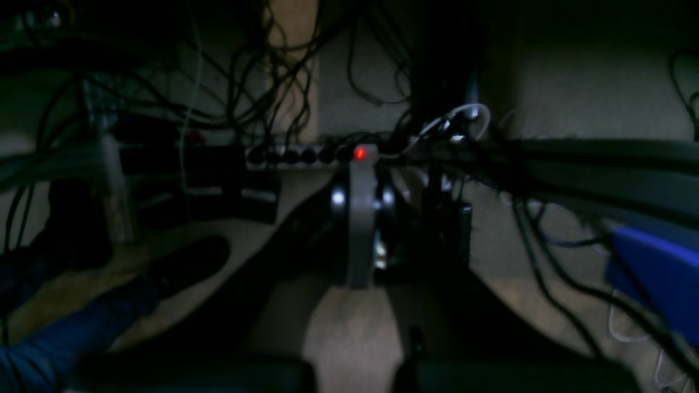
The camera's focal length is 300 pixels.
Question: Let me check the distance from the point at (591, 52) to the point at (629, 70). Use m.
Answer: 0.111

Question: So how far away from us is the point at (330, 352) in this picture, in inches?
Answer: 34.5

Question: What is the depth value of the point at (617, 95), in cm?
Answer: 76.0

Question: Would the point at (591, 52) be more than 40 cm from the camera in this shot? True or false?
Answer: true

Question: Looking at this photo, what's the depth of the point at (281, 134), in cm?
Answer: 82.8

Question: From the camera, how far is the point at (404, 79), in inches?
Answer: 31.1

